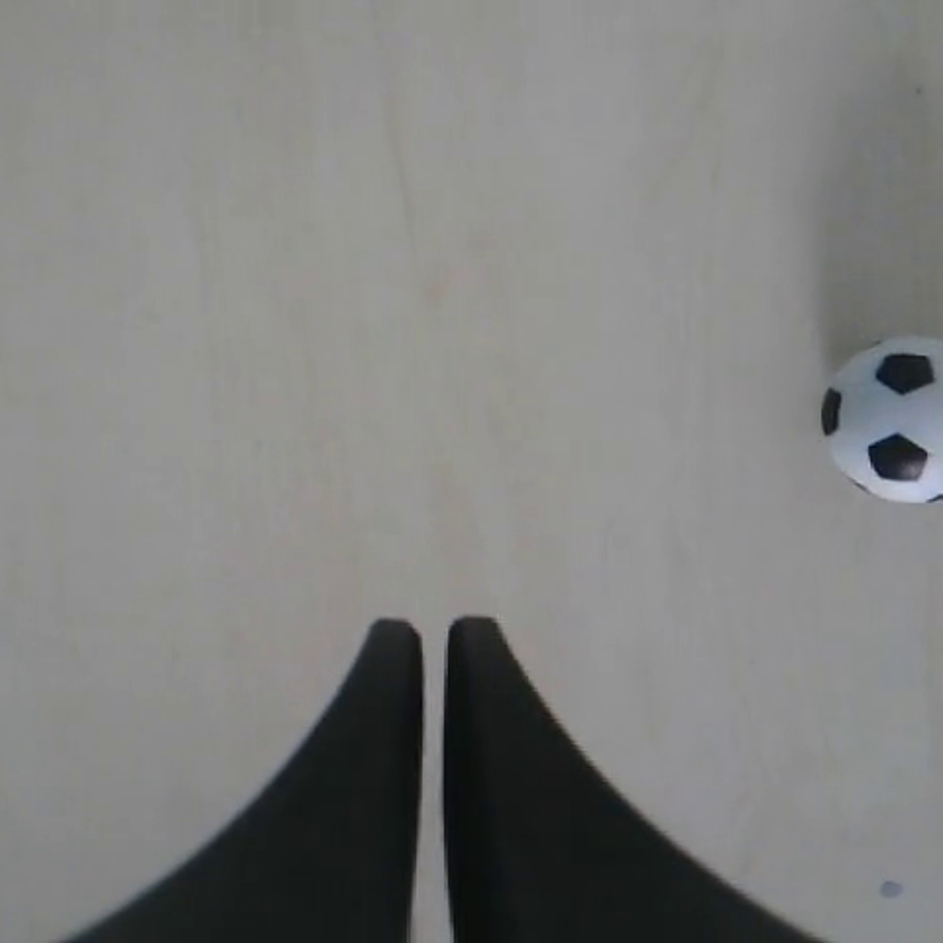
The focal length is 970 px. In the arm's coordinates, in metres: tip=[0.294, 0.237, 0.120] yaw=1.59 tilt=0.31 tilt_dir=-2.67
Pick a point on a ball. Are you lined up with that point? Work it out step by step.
Ball: at (908, 413)
Where the gripper would land: (498, 521)
Offset right in the picture ≈ 0.084 m
Offset up in the picture ≈ 0.031 m
Picture right, in the arm's axes = (cos(yaw), sin(yaw)) = (cos(1.59), sin(1.59)) = (-0.019, 1.000)
Picture up, in the arm's axes = (-sin(yaw), cos(yaw)) = (-1.000, -0.019)
Move = offset right × picture right + offset up × picture up = 0.084 × (-0.019, 1.000) + 0.031 × (-1.000, -0.019) = (-0.033, 0.083) m
New position = tip + move = (0.294, 0.237) + (-0.033, 0.083) = (0.261, 0.320) m
Distance to move = √((-0.033)² + 0.083²) = 0.089 m
Lined up (within 0.02 m)? 0.089 ≥ 0.02, so no
